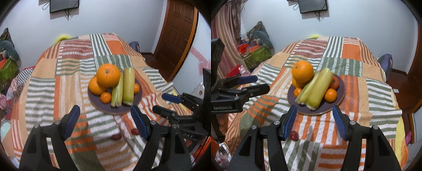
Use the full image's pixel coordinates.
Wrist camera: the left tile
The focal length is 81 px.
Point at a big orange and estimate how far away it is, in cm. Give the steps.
Position in the image: (108, 75)
Endpoints: (97, 69), (118, 82)
Apparent span = sqrt((118 - 97)^2 + (82 - 69)^2) = 25 px
Real span ≈ 6.8 cm
Depth = focal length * real span / apparent span = 81 * 6.8 / 25 = 22.0 cm
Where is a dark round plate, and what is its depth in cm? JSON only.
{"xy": [100, 105], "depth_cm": 23.8}
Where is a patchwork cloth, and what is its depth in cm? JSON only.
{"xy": [74, 81], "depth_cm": 29.5}
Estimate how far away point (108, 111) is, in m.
0.223
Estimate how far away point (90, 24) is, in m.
0.947
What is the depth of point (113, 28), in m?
1.116
